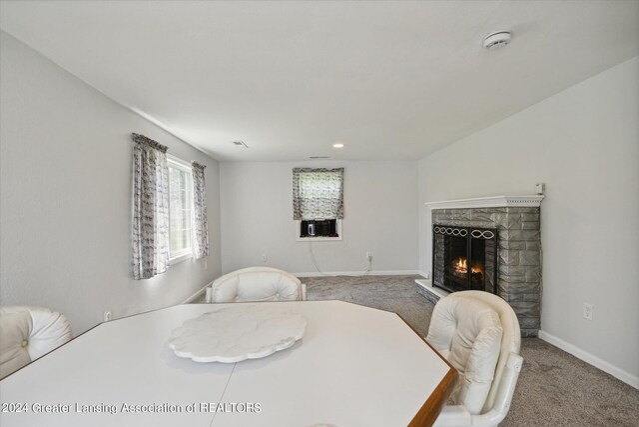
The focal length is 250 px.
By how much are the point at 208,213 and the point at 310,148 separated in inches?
83.7

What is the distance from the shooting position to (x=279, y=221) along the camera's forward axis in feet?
16.7

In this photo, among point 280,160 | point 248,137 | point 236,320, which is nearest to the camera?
point 236,320

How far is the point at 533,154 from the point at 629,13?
1386 mm

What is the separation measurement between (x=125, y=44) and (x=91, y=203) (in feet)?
4.18

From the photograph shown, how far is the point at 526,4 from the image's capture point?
4.24 ft

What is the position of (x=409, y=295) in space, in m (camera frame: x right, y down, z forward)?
(1.37, 1.24, 3.86)

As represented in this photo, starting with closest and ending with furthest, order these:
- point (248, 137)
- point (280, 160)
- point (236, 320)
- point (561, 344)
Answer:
point (236, 320)
point (561, 344)
point (248, 137)
point (280, 160)

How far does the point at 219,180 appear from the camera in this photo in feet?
16.4

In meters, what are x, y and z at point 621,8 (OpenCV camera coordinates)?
(1.59, -1.08, 1.34)

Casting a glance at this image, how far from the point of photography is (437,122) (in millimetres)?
2990

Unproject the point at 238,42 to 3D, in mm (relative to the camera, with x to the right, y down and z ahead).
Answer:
(-495, -1038, 1544)

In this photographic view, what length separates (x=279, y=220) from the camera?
16.7 feet

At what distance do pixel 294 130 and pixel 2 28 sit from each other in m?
2.28

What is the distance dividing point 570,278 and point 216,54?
3.36 metres

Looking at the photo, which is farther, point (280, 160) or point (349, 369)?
point (280, 160)

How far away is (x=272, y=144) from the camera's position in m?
3.78

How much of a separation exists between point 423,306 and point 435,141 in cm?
238

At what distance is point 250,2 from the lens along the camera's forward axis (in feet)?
4.12

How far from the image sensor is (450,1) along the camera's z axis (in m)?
1.27

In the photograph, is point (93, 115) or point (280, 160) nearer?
point (93, 115)

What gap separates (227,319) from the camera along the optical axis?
1246 mm

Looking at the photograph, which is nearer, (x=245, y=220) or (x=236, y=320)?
(x=236, y=320)
